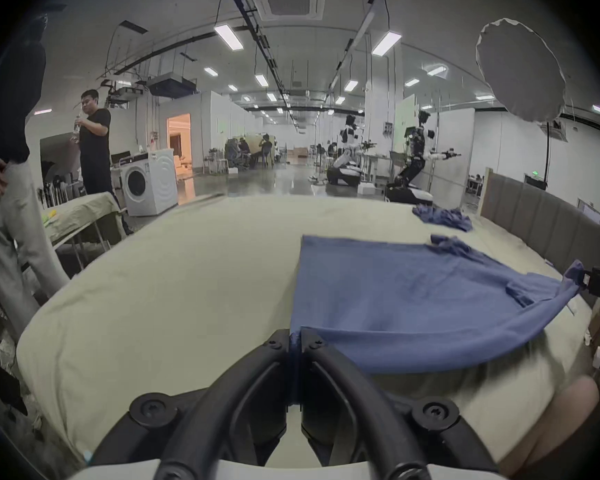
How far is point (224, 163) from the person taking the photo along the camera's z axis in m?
5.834

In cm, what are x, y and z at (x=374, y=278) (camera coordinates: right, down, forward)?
(14.4, 7.4, 35.7)

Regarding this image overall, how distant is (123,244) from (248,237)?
0.459m

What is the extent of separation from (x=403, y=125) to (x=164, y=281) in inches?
186.53

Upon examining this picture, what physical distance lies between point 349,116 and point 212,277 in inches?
174.85

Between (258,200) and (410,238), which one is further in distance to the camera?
(258,200)

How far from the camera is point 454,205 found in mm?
2469

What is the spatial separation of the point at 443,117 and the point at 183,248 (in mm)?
4088

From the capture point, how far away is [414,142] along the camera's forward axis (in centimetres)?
231.3

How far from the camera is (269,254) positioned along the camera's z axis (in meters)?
0.466

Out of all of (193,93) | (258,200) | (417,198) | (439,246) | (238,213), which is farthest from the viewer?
(193,93)

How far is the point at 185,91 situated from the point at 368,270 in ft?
26.166

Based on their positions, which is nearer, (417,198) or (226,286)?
(226,286)

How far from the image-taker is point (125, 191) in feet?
6.249

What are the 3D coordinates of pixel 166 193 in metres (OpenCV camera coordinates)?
(-1.821, -0.658, 2.243)

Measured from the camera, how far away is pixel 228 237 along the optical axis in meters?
0.549

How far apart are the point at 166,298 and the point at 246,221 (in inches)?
16.23

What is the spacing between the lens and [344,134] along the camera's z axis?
3691 mm

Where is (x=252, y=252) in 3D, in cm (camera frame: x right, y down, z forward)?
(-11.6, 3.0, 47.1)

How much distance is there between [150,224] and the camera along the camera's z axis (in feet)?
2.163

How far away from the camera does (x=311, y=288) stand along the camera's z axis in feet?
1.127

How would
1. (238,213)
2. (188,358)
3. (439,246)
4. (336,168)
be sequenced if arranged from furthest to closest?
(336,168)
(238,213)
(439,246)
(188,358)

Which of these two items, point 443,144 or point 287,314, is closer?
point 287,314
